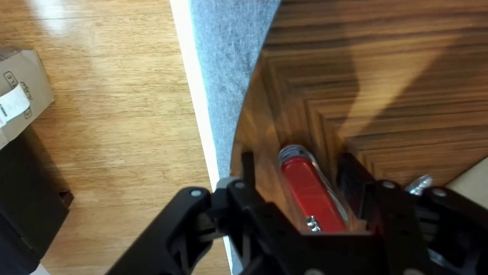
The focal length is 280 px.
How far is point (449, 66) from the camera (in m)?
0.136
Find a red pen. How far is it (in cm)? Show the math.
Position in the image: (311, 189)
Edges: (295, 200), (327, 182)
Size in the image = √((327 - 295)² + (200 - 182)²) = 37 px
True size ≈ 2.2 cm
Depth = focal length × true size / size in the image = 280 × 2.2 / 37 = 16.6 cm
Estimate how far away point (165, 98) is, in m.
1.153
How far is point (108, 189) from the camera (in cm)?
146.6
